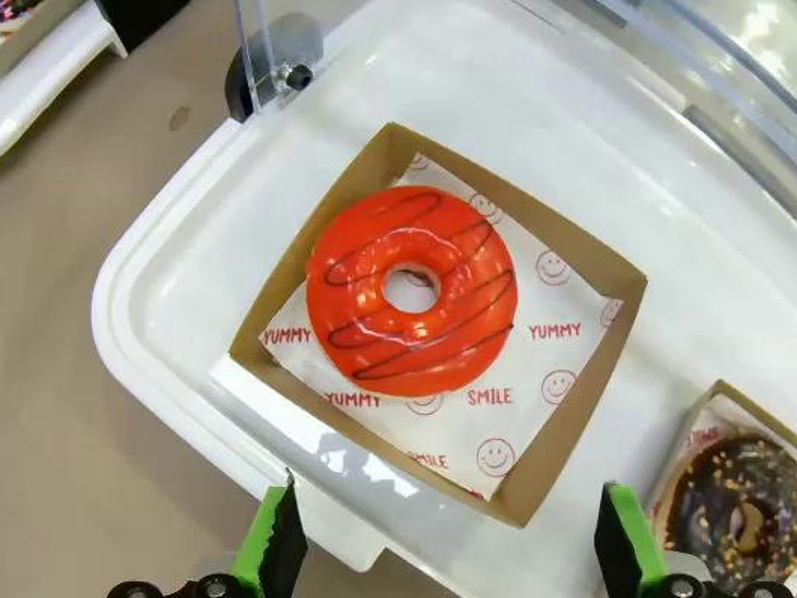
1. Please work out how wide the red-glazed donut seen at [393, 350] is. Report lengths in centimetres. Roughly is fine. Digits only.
9
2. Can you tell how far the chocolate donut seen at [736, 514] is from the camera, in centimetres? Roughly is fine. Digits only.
23
